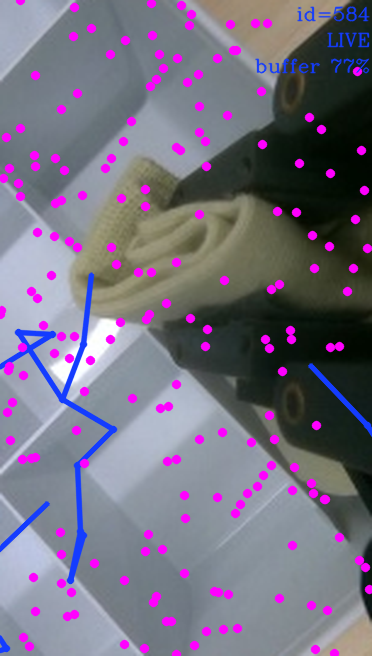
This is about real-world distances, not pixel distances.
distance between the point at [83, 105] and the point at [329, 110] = 14.8 centimeters
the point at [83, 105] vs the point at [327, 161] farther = the point at [83, 105]
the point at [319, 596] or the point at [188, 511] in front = the point at [319, 596]
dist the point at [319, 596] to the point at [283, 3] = 19.7 centimeters
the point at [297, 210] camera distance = 8.2 centimeters
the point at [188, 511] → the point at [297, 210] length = 14.2 centimeters
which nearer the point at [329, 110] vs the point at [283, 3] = the point at [329, 110]
